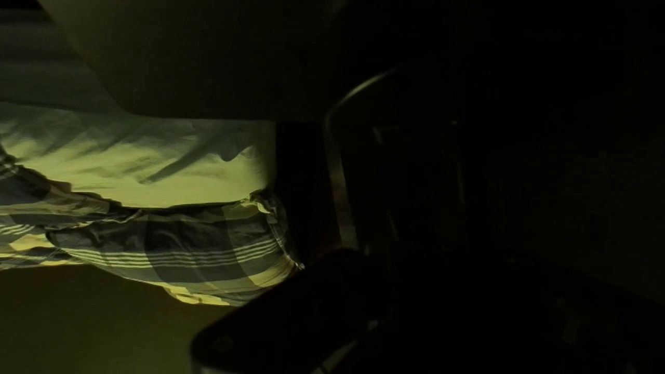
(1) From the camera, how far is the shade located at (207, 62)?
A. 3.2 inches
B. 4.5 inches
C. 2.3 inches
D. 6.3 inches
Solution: D
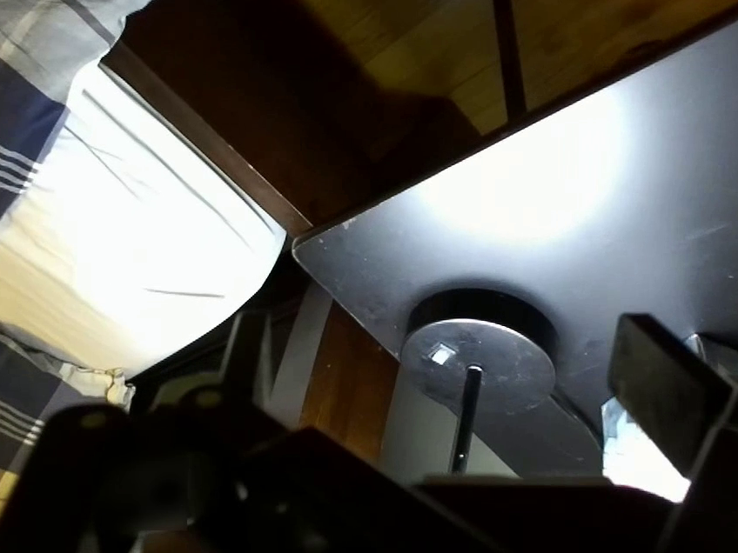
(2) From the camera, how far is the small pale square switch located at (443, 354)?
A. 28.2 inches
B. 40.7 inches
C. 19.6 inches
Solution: C
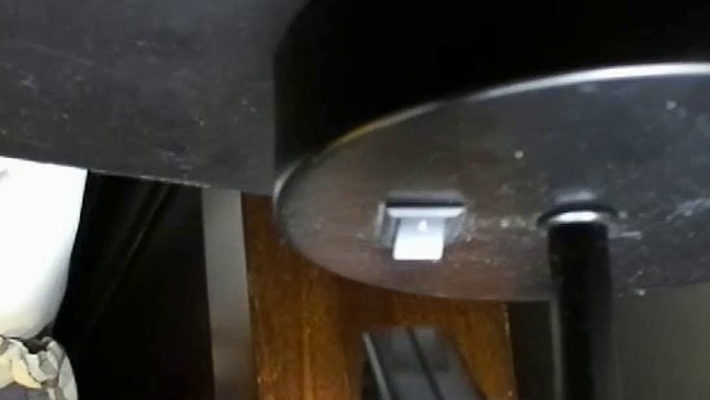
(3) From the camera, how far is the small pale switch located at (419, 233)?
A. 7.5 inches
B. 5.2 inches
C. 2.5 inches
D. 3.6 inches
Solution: A
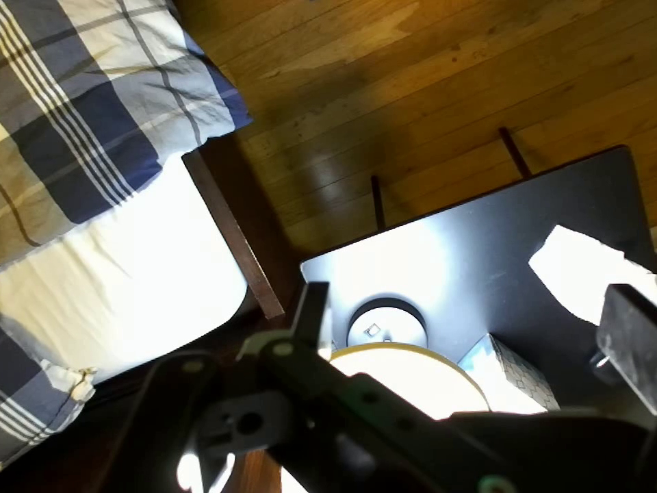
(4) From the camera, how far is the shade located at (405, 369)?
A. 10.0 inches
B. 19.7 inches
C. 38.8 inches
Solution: B
